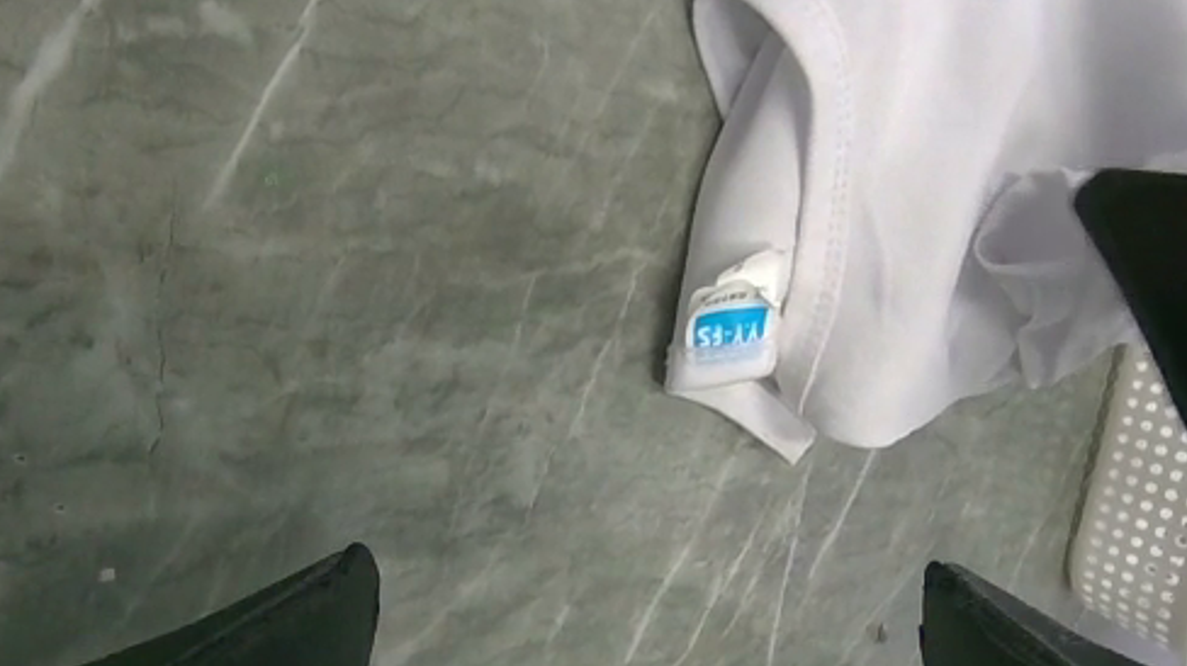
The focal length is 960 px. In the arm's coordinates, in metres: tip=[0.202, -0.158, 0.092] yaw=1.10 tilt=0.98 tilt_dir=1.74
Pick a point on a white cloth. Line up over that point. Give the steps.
White cloth: pixel (964, 44)
Going straight down, the gripper lands at: (351, 455)
Offset right in the image ≈ 0.158 m
Offset up in the image ≈ 0.085 m
Image right, in the arm's axes = (cos(yaw), sin(yaw)) = (cos(1.10), sin(1.10)) = (0.454, 0.891)
Image up, in the arm's axes = (-sin(yaw), cos(yaw)) = (-0.891, 0.454)
Move = offset right × image right + offset up × image up = 0.158 × (0.454, 0.891) + 0.085 × (-0.891, 0.454) = (-0.004, 0.179) m
Goal = tip + move = (0.202, -0.158) + (-0.004, 0.179) = (0.198, 0.021) m
Length of the move = √((-0.004)² + 0.179²) = 0.179 m
Already lined up (within 0.02 m)? 0.179 ≥ 0.02, so no
